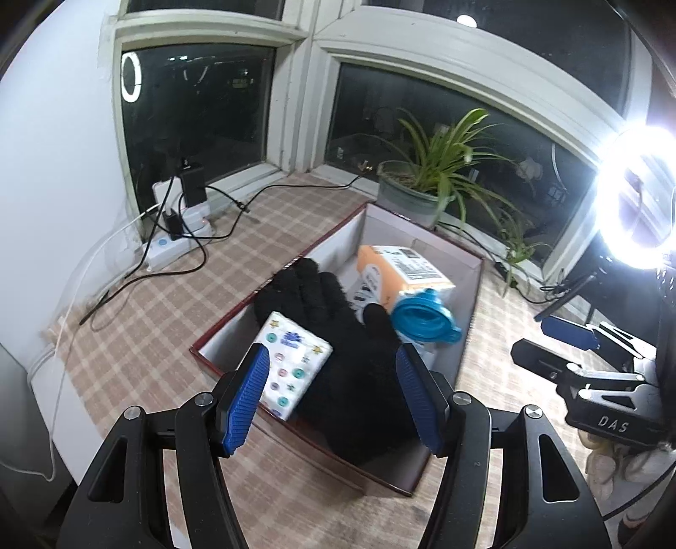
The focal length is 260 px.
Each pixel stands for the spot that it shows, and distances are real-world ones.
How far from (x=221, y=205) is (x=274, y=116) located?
255 millimetres

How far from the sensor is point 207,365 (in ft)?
0.519

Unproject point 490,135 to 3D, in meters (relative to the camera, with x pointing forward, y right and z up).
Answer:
(0.386, 0.311, 0.287)

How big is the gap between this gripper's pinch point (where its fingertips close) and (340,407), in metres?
0.077

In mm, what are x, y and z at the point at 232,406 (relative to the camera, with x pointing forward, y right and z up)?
(71, -32, -40)

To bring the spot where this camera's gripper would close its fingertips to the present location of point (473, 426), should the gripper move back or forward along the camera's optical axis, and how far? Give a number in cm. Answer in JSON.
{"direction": "back", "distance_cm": 7.3}

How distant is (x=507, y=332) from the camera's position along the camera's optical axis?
0.348m

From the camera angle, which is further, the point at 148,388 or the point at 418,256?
the point at 418,256

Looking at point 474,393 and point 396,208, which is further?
point 396,208

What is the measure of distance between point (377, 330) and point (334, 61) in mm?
566

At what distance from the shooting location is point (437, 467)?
205 millimetres

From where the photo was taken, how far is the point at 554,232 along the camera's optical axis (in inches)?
16.29

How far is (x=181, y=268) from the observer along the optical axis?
0.334 m

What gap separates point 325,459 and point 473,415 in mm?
120

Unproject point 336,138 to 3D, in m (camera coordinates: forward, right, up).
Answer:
(0.573, 0.007, 0.350)

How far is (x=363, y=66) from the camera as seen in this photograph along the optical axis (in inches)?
16.72

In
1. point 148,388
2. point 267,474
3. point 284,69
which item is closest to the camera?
point 267,474

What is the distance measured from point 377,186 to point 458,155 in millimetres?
245

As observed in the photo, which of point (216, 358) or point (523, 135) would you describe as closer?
point (216, 358)

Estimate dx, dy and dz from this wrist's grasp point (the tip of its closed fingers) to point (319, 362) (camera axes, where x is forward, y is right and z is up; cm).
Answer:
(5.0, -0.9, -2.4)

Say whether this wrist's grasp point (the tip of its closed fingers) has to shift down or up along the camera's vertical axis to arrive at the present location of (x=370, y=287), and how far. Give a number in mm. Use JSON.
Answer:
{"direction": "up", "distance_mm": 26}

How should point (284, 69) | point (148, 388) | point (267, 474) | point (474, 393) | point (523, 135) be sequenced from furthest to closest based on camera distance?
point (284, 69) > point (523, 135) > point (474, 393) > point (148, 388) > point (267, 474)

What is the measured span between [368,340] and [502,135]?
47.9cm

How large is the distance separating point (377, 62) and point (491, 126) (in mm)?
258

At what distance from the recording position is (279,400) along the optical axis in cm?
16.4

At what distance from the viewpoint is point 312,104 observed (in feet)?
1.617

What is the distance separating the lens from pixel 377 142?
20.85 inches
